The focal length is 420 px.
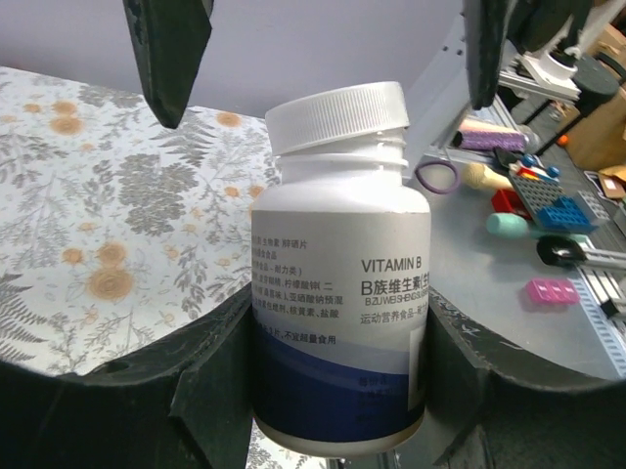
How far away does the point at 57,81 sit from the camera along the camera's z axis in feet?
2.244

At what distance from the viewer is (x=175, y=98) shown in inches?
4.98

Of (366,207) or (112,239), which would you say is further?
(112,239)

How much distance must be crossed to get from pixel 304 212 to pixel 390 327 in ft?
0.112

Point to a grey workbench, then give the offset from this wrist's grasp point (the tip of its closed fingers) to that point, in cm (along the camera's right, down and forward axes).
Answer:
(506, 283), offset (30.7, 6.1, 51.5)

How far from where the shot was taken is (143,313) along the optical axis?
475 mm

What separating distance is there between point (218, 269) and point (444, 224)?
39.3cm

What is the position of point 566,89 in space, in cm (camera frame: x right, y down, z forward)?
(78.8, -45.1, 124.2)

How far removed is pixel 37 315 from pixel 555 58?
56.70 inches

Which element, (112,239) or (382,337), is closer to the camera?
(382,337)

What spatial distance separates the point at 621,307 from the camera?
676 mm

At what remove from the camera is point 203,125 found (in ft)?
2.331

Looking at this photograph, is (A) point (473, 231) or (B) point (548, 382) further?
(A) point (473, 231)

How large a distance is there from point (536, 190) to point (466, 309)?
0.984 feet

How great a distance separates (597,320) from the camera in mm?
663

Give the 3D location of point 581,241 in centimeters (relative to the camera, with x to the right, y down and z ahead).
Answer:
(51.2, 1.4, 76.0)

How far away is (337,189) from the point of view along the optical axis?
0.323 ft

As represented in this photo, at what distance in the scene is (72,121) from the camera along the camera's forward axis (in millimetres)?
634
